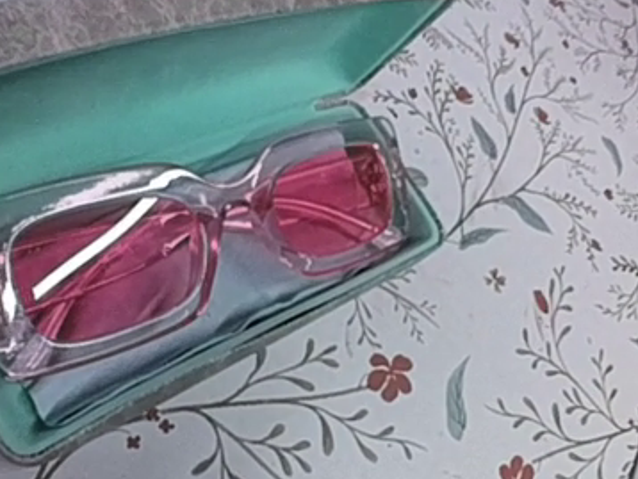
### Camera distance of point (193, 259) in m?
0.161 m

### Camera distance of point (360, 244) in m?
0.196 m

### Camera distance of point (498, 373) in m?
0.217 m

### Camera distance of point (312, 221) in m?
0.186 m

### Camera distance of point (179, 243) in m?
0.159 m

### Camera distance of point (155, 374) in m?
0.150 m

